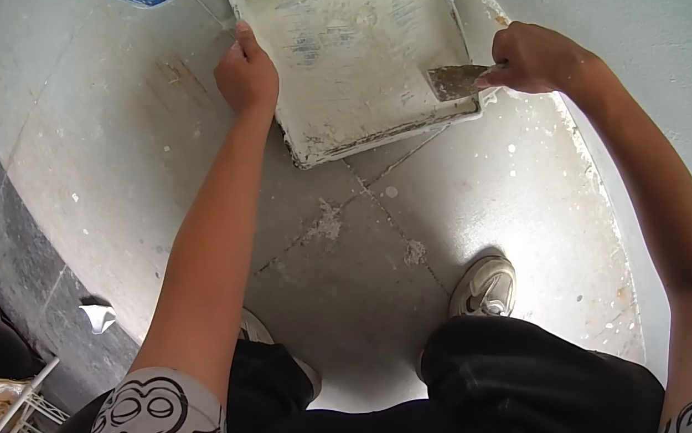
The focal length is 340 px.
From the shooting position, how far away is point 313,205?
528 mm

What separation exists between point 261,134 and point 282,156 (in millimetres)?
117

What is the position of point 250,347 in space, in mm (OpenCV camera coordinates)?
(-155, 211, 508)

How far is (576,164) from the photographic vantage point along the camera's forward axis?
49.8cm

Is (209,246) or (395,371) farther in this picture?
(395,371)

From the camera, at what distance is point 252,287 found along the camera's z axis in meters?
0.575

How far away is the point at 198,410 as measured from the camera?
18.8 cm

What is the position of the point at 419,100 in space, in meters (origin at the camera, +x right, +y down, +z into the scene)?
(0.105, -0.166, 0.458)

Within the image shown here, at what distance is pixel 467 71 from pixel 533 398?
1.217 ft

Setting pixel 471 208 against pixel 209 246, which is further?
pixel 471 208

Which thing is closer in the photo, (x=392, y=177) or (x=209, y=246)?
(x=209, y=246)

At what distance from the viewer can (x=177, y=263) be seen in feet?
0.924

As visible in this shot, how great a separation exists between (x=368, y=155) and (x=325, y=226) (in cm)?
12.9

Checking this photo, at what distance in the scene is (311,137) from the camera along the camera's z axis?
47.6 centimetres

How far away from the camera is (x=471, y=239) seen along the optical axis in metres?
0.541

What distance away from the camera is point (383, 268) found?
1.825 ft

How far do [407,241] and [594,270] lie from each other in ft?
1.378

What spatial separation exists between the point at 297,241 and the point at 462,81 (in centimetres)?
34.8

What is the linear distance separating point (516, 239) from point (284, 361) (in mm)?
458

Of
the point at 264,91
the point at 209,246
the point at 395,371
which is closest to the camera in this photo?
the point at 209,246

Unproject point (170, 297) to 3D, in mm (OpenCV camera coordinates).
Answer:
(-151, 67, 259)

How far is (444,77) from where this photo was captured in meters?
0.418

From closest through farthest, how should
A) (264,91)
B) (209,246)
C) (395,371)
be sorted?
(209,246) < (264,91) < (395,371)
